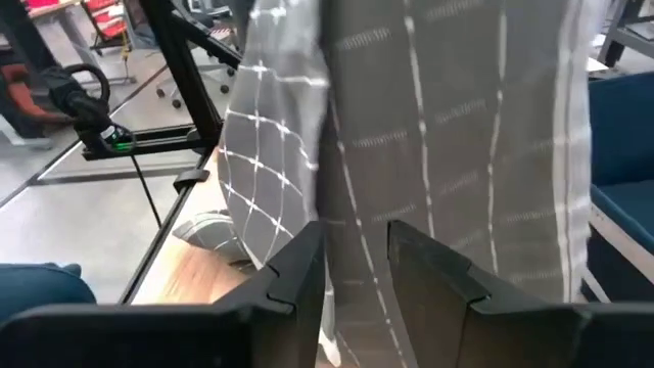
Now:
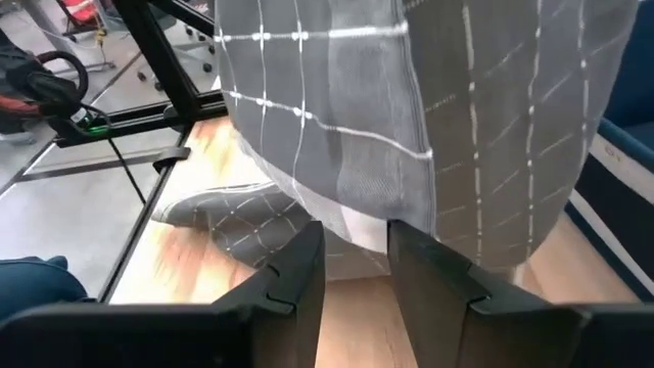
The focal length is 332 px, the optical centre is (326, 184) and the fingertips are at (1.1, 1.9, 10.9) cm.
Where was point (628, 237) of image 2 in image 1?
[608, 284]
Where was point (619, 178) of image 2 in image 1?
[607, 239]
